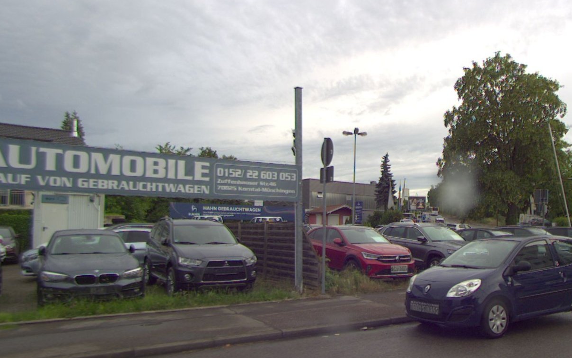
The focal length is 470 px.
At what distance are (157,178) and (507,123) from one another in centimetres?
3189

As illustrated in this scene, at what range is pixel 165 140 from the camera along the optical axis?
251 feet

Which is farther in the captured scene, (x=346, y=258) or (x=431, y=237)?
(x=431, y=237)

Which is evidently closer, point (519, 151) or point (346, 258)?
point (346, 258)

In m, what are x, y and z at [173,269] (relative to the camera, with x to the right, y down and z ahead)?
(-2.24, 1.76, 9.73)

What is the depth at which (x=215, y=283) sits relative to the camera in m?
9.73

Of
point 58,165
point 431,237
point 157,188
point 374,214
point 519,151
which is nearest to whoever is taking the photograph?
point 58,165

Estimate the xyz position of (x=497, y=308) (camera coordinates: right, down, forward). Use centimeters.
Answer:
(308, 180, 634)

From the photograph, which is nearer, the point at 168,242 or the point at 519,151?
the point at 168,242

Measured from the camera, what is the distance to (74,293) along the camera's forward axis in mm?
8497

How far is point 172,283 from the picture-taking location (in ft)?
32.3

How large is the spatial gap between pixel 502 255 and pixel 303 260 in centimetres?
511

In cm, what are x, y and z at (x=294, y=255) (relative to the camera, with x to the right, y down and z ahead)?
(21, 168, 1059)

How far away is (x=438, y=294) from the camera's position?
21.4ft

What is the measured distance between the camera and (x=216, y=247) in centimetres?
1003

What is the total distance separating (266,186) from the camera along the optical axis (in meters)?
10.3

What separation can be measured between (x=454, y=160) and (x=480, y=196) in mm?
5726

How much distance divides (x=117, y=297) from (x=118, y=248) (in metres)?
1.79

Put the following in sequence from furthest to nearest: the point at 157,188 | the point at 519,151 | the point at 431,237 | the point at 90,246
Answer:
the point at 519,151 > the point at 431,237 > the point at 90,246 > the point at 157,188

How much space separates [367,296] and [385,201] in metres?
67.9

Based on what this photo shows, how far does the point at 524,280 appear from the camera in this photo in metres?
6.62

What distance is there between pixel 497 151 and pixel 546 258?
3442 centimetres

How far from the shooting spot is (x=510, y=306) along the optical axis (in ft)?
21.4
